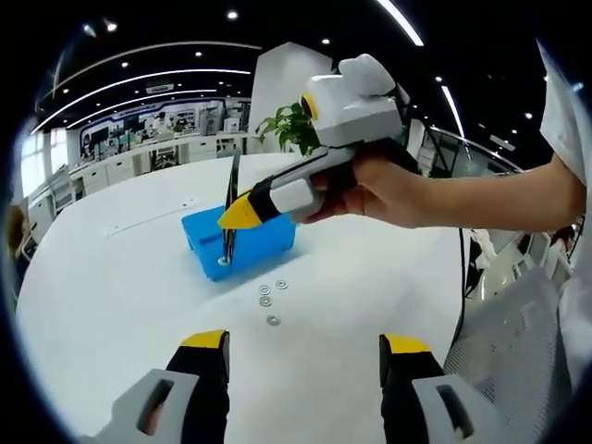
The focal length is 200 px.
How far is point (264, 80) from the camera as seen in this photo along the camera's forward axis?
249.3 centimetres

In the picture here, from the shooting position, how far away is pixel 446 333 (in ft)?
0.680

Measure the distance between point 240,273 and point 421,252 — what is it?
14.62 inches

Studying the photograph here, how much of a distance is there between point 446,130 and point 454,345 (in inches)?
245.34

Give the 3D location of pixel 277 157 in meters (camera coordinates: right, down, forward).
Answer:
(-0.159, -0.454, 1.000)

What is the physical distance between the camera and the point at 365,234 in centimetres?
41.1

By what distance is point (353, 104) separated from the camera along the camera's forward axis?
0.366 feet

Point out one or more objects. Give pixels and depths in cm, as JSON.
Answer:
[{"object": "blue container", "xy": [265, 237], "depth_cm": 27.8}]

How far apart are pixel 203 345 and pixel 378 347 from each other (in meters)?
0.194

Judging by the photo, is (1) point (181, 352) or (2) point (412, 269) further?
(2) point (412, 269)

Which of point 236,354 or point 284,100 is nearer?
point 236,354

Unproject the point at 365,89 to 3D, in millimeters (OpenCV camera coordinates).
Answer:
(43, -110, 106)

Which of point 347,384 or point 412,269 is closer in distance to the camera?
point 347,384

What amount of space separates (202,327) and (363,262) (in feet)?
0.884

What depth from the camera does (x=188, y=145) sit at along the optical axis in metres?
1.959

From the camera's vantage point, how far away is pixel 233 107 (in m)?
3.900

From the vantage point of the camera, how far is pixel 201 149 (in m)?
2.072

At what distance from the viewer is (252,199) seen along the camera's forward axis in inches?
5.93
